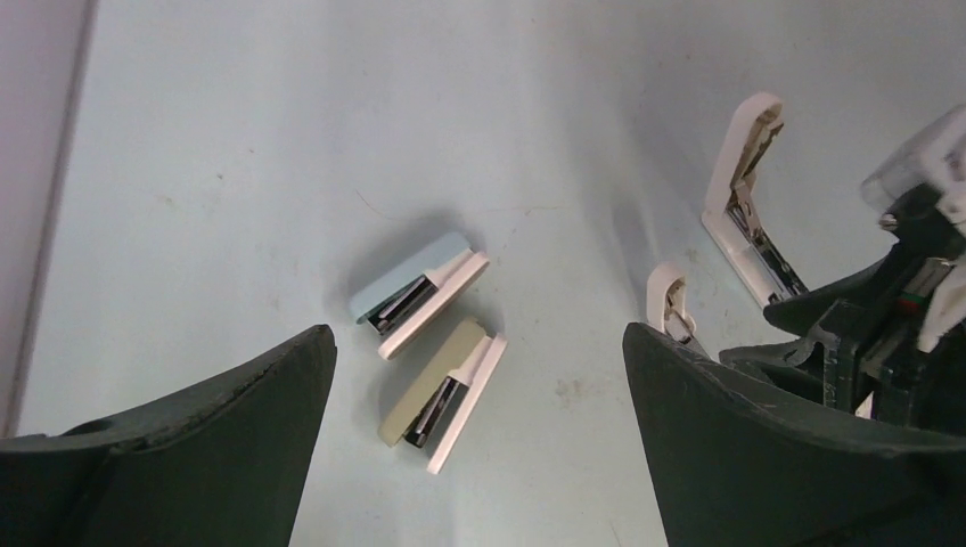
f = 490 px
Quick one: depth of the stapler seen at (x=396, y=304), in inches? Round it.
14 in
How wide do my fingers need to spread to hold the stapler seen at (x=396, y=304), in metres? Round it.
0.05 m
